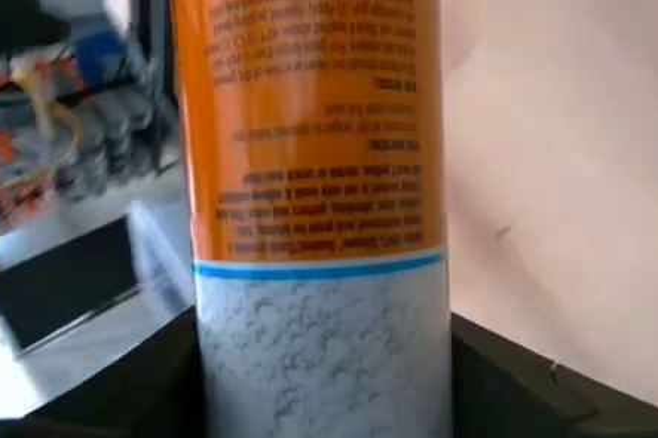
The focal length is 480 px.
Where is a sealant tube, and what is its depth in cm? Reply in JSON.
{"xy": [308, 48], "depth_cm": 7.2}
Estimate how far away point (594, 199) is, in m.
0.218
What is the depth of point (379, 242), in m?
0.075
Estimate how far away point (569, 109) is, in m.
0.208
